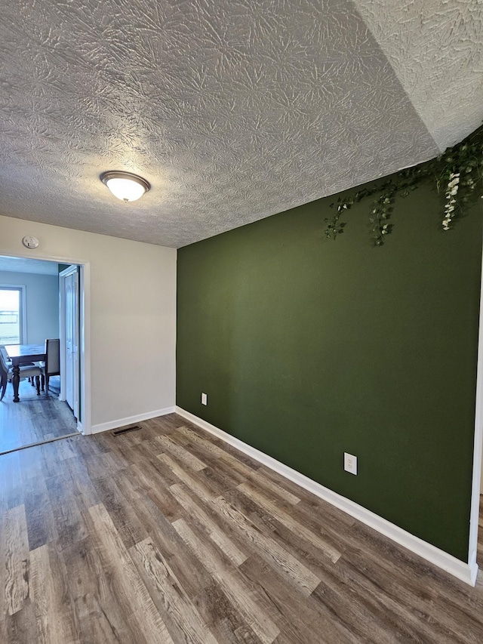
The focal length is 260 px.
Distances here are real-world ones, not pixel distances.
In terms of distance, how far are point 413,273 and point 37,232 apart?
347 cm

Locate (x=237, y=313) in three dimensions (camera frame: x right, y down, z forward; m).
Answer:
(-0.05, -0.09, 2.84)

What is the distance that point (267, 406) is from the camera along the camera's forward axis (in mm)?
2521

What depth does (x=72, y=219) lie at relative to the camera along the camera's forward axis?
2.62m

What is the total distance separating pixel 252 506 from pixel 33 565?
137cm

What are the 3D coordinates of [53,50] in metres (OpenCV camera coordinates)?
(-0.67, -0.96, 0.91)

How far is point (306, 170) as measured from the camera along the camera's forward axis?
1662 mm

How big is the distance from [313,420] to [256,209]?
191 centimetres

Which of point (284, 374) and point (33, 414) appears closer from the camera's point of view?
point (284, 374)

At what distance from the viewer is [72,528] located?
1.74 metres

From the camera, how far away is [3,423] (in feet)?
11.0

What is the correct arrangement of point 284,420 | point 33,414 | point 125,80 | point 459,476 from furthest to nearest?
point 33,414 → point 284,420 → point 459,476 → point 125,80

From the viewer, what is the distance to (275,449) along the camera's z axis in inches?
96.0

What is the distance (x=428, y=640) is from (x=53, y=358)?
503 centimetres

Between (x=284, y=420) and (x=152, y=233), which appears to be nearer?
(x=284, y=420)

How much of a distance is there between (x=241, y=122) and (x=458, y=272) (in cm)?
142

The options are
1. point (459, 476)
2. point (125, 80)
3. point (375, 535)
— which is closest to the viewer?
point (125, 80)

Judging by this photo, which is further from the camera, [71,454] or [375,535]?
[71,454]

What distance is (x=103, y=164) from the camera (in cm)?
162

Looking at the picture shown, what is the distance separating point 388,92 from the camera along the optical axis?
1.06 m

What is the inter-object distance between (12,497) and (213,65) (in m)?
3.07

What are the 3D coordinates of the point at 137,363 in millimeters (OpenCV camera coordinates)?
(-1393, 557, 3461)

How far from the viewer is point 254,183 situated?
72.9 inches
